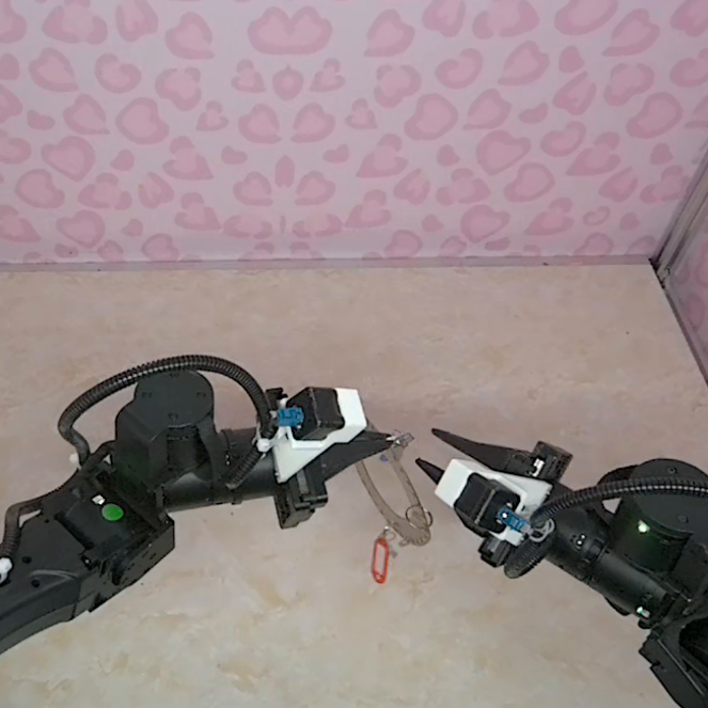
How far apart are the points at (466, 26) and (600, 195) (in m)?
0.364
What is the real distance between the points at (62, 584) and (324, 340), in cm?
68.5
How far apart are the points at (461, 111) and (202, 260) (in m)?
0.447
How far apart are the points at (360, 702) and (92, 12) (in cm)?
84.0
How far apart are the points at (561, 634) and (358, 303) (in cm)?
52.1
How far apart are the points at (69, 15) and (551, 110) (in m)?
0.638
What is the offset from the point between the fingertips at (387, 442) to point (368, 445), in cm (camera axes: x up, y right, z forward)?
0.0, -1.8, -2.1
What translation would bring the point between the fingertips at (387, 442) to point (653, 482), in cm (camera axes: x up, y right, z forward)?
-0.7, 15.0, -14.0
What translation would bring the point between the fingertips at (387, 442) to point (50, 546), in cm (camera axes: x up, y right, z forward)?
-5.3, -25.0, -12.5
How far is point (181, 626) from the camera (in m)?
0.886
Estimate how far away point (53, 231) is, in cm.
122.0
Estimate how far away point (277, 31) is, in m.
0.984
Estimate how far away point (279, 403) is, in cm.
64.0
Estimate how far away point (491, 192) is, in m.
1.174
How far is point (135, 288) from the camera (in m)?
1.216
